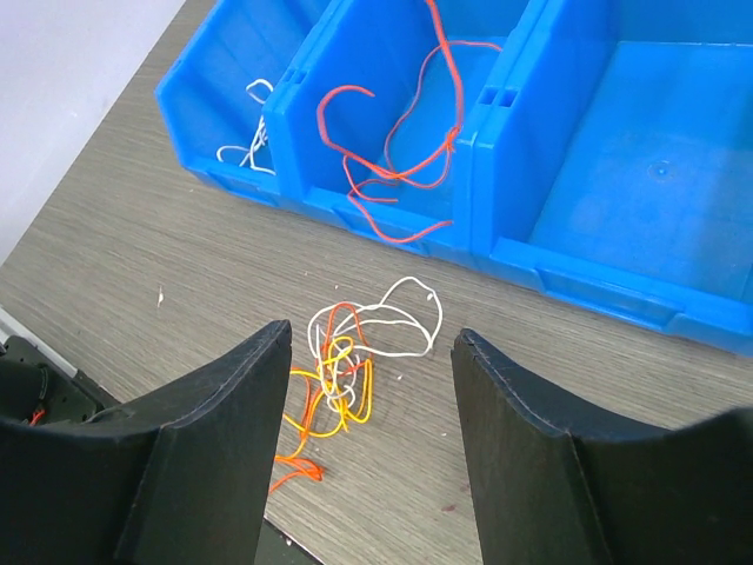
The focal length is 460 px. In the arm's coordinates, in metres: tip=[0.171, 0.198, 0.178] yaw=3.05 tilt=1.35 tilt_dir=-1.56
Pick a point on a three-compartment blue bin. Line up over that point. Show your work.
Three-compartment blue bin: pixel (597, 183)
Spot straight below the gripper: (485, 419)
Gap right in the image ≈ 0.094 m
Gap up in the image ≈ 0.151 m
Image right, in the arm's axes = (cos(yaw), sin(yaw)) = (cos(3.05), sin(3.05)) = (-0.996, 0.091)
Image up, in the arm's axes = (-sin(yaw), cos(yaw)) = (-0.091, -0.996)
Move = gap right · image right + gap up · image up = 0.094 · (-0.996, 0.091) + 0.151 · (-0.091, -0.996) = (-0.107, -0.142) m
Goal = tip + move = (0.171, 0.198) + (-0.107, -0.142) = (0.064, 0.056) m
Length of the move = √((-0.107)² + (-0.142)²) = 0.178 m
Already lined up (within 0.02 m)? 0.178 ≥ 0.02, so no
